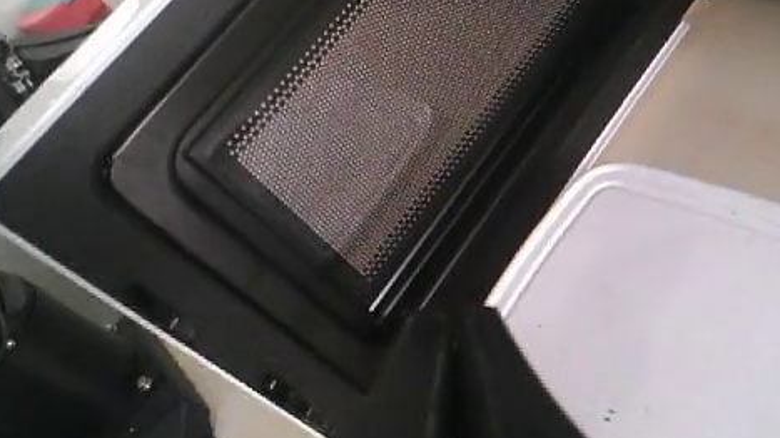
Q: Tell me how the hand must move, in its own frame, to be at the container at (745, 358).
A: 5.3 in to the right / 6.0 in down / 8.7 in forward
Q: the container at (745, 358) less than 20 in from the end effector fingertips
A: yes
